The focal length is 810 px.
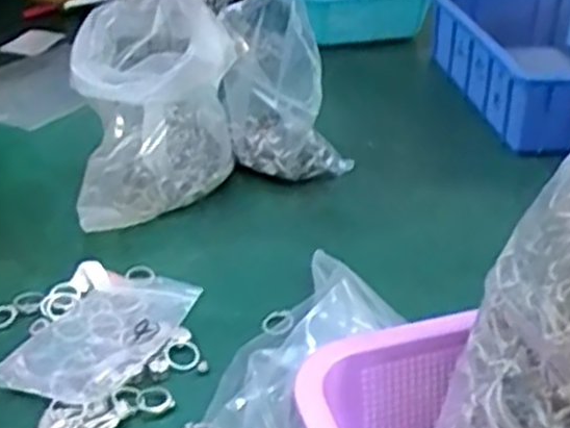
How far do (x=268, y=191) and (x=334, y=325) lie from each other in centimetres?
26.5

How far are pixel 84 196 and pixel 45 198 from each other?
2.60 inches

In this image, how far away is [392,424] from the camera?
0.41 metres

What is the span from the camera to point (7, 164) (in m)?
0.74

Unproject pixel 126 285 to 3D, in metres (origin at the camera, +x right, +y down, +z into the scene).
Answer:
(-0.106, 0.048, 0.546)

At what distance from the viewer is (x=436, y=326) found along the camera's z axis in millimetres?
411

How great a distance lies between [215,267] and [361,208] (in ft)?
0.51

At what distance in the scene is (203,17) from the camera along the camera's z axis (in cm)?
62.2

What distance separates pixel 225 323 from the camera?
1.809 feet

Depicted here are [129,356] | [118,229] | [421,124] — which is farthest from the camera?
[421,124]

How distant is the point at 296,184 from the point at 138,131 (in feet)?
0.49

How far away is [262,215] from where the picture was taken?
656mm

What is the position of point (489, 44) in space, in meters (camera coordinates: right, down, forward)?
(0.212, -0.176, 0.830)

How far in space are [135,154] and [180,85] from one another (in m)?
0.07

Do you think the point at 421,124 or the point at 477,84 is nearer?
the point at 477,84

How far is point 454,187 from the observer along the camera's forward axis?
728mm

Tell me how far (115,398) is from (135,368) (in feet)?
0.08

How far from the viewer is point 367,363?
396 mm

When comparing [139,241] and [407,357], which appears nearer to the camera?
[407,357]

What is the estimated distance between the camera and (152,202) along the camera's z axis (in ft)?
2.10

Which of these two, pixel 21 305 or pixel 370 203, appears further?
pixel 370 203

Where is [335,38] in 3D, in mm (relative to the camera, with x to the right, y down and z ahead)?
(62, -216, 989)

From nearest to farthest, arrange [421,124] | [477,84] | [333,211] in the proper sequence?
[333,211], [477,84], [421,124]
